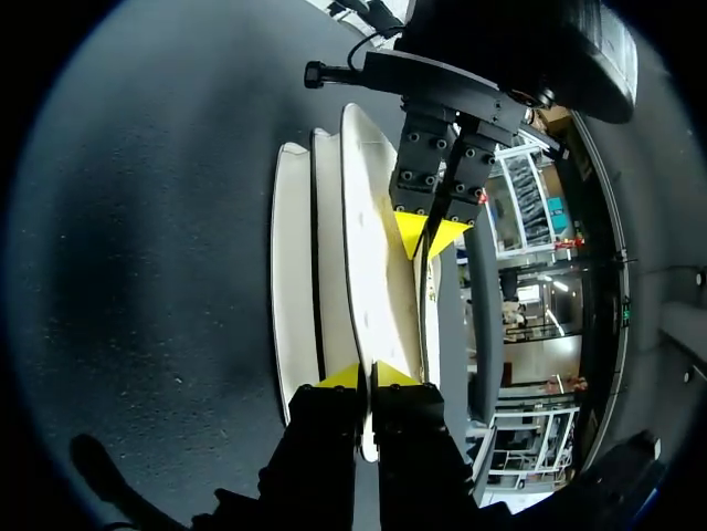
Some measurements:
Depth reading at the surface at (x=360, y=200) (meters)? Just the number.
=> 0.12
The surface at (x=479, y=435) and the surface at (x=529, y=166): which is further from the camera?
=> surface at (x=529, y=166)
The surface at (x=556, y=335) or the surface at (x=515, y=319): which one is nearer the camera?
=> surface at (x=556, y=335)
I'd like to know which is nearer the camera: the surface at (x=285, y=100) or the surface at (x=248, y=454).
=> surface at (x=248, y=454)
